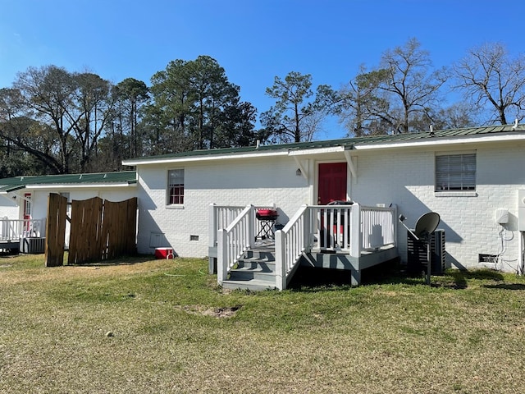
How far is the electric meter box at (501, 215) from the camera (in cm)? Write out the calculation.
Edges: (501, 207), (501, 224)
True size ≈ 34.8 cm
Size in the image = 224 − 207 = 17 px
Focal length ≈ 390 px
Distance from the camera = focal length × true size / size in the image = 390 × 34.8 / 17 = 798.4 cm
